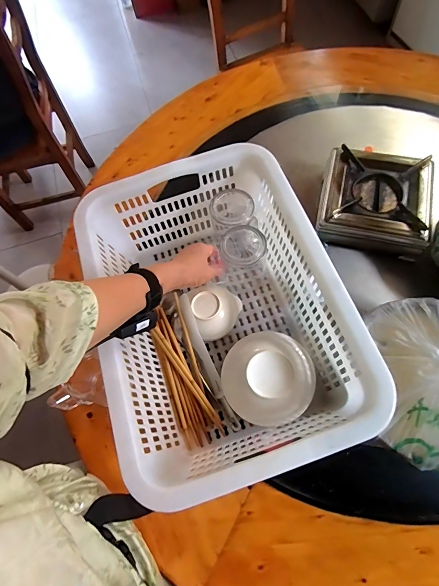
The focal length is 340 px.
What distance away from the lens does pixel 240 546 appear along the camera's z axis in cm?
56.1

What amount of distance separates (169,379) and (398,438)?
37.6 cm

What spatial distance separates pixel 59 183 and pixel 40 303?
1.838 metres

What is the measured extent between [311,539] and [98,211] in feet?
2.152

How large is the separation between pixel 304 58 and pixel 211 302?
838mm

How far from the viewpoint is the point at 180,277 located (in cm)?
50.4

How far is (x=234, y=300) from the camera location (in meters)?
0.667

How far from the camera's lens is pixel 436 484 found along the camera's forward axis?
0.546 m

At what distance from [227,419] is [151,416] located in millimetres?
143

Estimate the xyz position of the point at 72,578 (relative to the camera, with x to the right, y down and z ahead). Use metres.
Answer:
(-0.101, 0.196, 0.234)

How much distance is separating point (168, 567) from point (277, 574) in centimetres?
17.6

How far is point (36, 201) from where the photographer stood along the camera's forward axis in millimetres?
1692

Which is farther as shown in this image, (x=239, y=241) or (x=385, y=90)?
(x=385, y=90)

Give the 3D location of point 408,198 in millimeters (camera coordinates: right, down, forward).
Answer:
(370, -185, 669)

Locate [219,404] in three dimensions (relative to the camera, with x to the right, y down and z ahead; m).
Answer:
(0.000, 0.197, 0.606)

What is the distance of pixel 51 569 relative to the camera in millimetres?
225

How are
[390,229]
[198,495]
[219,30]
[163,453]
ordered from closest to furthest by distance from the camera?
1. [198,495]
2. [163,453]
3. [390,229]
4. [219,30]

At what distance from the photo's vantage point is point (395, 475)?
0.562 m

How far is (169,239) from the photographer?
2.417 ft

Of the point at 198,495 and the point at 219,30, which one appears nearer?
the point at 198,495

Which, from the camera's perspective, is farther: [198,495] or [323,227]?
[323,227]

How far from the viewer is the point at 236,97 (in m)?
0.956

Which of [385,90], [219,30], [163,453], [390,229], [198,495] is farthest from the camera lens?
[219,30]
